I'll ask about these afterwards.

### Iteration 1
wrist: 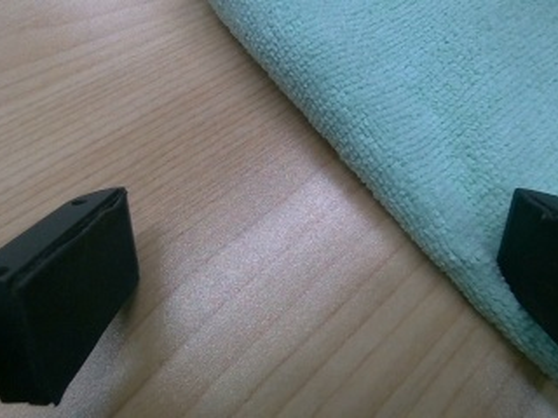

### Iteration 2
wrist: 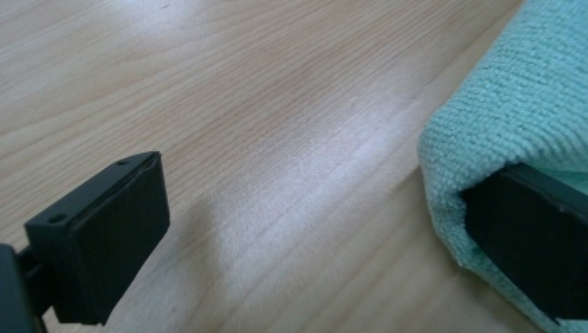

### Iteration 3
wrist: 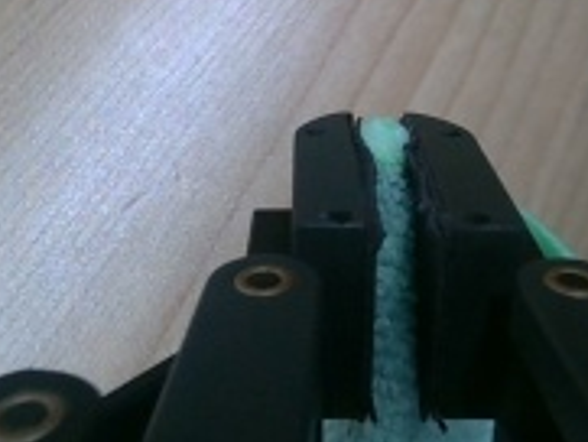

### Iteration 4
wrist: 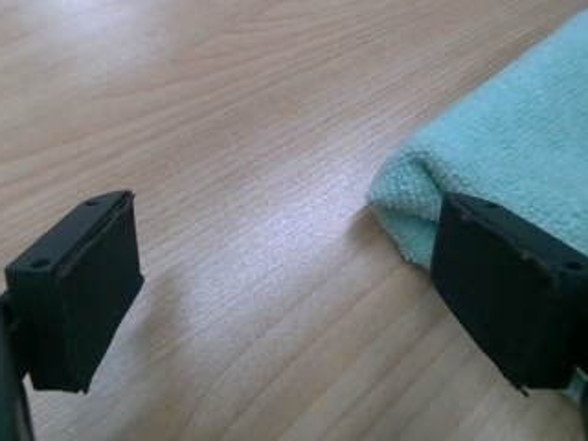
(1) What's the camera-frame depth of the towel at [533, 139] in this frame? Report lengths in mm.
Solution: 109mm
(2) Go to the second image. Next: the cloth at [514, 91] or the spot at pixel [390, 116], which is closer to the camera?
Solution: the cloth at [514, 91]
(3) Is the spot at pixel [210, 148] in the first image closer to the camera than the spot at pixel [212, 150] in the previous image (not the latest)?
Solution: yep
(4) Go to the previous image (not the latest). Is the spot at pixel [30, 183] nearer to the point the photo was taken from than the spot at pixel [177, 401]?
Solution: nope
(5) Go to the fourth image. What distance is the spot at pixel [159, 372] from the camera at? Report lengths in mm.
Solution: 108mm
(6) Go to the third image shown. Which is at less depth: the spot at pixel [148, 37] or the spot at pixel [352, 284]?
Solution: the spot at pixel [352, 284]
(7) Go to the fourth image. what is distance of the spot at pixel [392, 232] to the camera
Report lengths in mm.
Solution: 130mm
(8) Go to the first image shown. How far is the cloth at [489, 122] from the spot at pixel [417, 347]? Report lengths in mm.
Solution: 62mm
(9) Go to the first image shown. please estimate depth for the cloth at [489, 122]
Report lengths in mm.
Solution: 100mm
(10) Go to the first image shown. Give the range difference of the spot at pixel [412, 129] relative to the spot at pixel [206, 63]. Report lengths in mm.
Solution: -30mm
